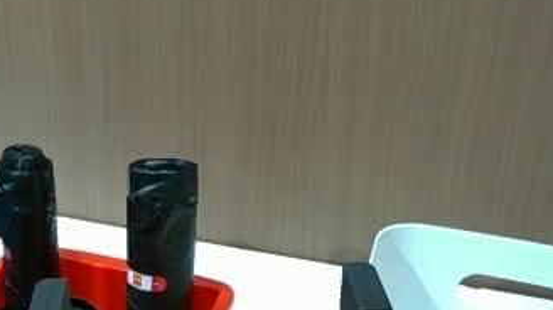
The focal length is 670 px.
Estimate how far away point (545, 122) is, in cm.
52.2
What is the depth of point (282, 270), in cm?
61.1
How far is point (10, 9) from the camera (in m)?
0.644
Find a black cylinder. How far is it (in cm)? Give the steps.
Pixel: (162, 199)
Edges: (128, 280), (191, 280)
Span in pixels = 191 - 128 = 63 px
True span ≈ 4.1 cm
Distance from the camera = focal length * true span / span in pixels = 670 * 4.1 / 63 = 43.6 cm
